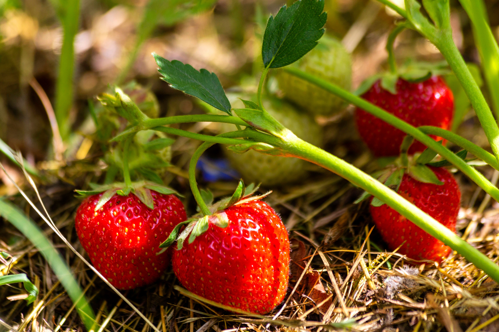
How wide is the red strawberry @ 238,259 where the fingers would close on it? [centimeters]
3.1

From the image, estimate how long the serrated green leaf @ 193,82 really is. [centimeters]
2.4

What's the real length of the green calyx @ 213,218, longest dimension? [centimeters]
3.3

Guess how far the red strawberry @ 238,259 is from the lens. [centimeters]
13.0

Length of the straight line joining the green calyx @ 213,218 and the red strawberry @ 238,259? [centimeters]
1.3

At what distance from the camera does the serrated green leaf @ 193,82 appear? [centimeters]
13.4

